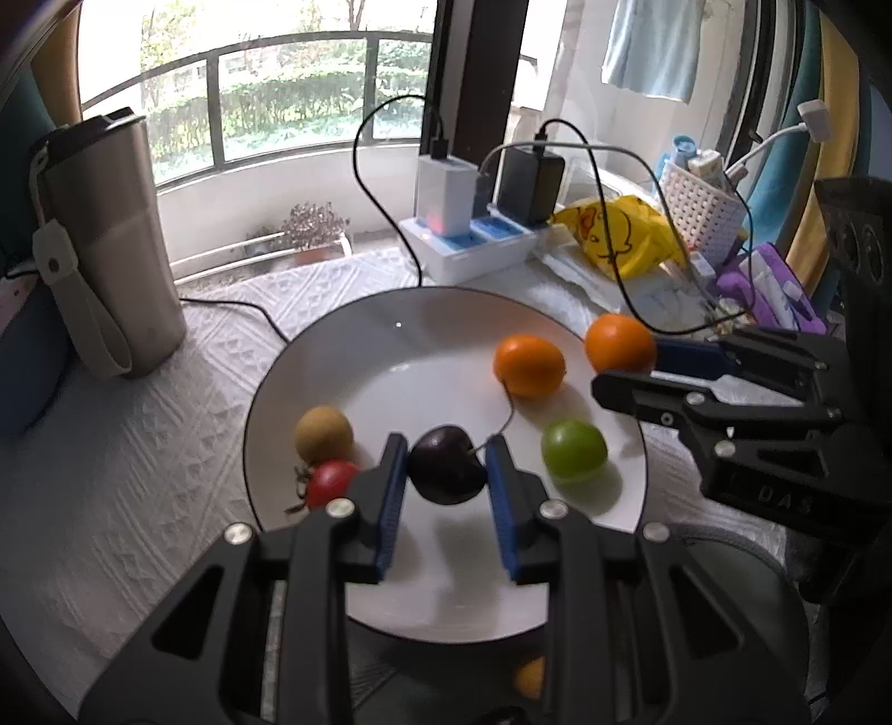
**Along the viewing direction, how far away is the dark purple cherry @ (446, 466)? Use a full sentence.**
The camera sees the dark purple cherry @ (446, 466) at a depth of 10.8 cm.

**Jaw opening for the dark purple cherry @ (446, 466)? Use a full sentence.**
The breadth of the dark purple cherry @ (446, 466) is about 2.4 cm.

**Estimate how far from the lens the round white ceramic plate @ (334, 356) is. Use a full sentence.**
The camera's distance to the round white ceramic plate @ (334, 356) comes out to 16.7 cm.

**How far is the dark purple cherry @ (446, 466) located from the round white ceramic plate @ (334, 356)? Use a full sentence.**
From the dark purple cherry @ (446, 466) to the round white ceramic plate @ (334, 356) it is 8.9 cm.

